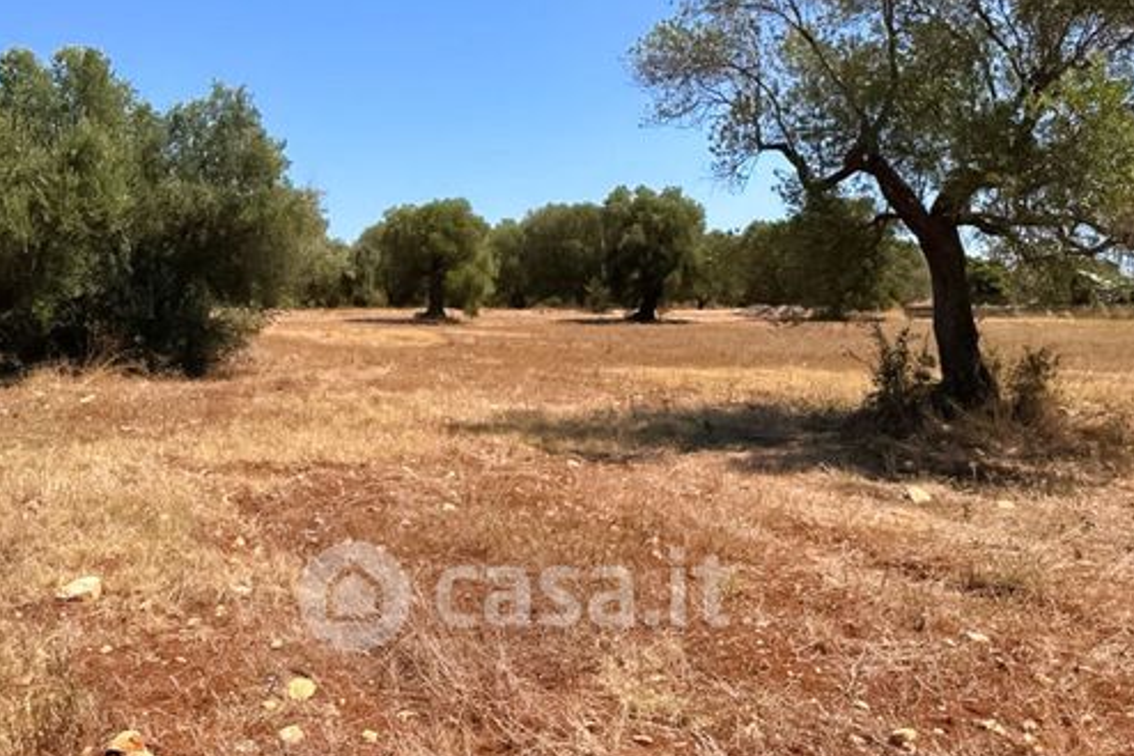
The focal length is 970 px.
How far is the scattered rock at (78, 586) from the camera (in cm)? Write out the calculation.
Opposite edges: (55, 593), (102, 584)
Actual span ≈ 30.8 cm
Span in the image = √((102 - 55)² + (593 - 584)²) = 48 px
Depth = focal length × actual span / span in the image = 970 × 30.8 / 48 = 622.4 cm
